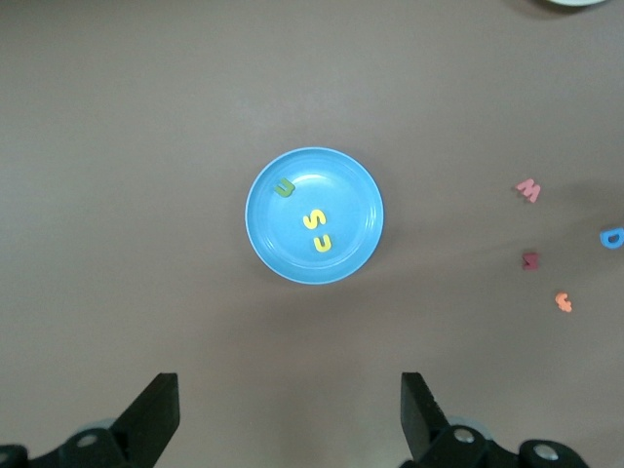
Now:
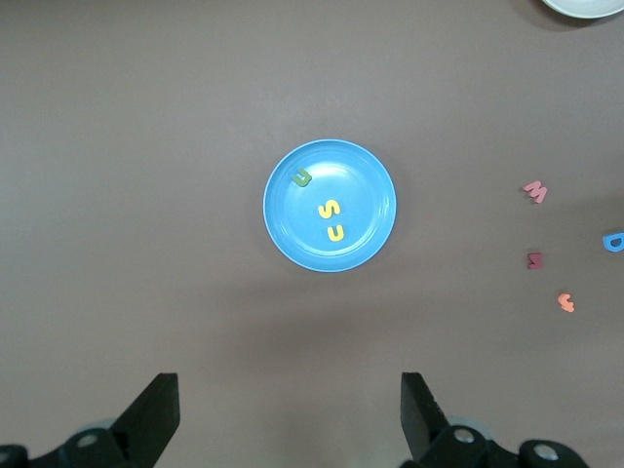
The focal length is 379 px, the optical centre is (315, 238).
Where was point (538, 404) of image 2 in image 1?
[538, 405]
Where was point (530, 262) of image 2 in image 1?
[525, 263]
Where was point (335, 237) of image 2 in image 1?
[323, 247]
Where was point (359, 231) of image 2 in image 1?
[346, 240]
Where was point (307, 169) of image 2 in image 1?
[289, 178]
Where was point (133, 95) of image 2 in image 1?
[103, 110]
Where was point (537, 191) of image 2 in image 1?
[530, 190]
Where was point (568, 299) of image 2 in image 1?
[566, 299]
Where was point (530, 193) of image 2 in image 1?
[523, 192]
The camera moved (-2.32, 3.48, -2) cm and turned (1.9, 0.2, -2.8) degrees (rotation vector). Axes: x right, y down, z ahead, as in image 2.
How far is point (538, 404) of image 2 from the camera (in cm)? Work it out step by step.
In image 1: (538, 405)
Lens distortion: small
Without the rotation = (538, 405) rotated by (-1.9, -0.2, 2.8) degrees = (531, 431)
Shift in y = 431 − 404 = 27 px
Pixels from centre = 431 − 238 = 193 px
Depth = (focal length × move down − pixels from centre × move ahead) ÷ shift = (379 × 3.48 − 193 × (-2)) ÷ 27 = (1318.92 − (-386)) ÷ 27 = 1704.92 ÷ 27 = 63.1 cm
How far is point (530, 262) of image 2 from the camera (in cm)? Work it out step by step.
In image 1: (525, 263)
Lens distortion: small
Without the rotation = (525, 263) rotated by (-1.9, -0.2, 2.8) degrees = (522, 286)
Shift in y = 286 − 262 = 24 px
Pixels from centre = 286 − 238 = 48 px
Depth = (focal length × move down − pixels from centre × move ahead) ÷ shift = (379 × 3.48 − 48 × (-2)) ÷ 24 = (1318.92 − (-96)) ÷ 24 = 1414.92 ÷ 24 = 59.0 cm
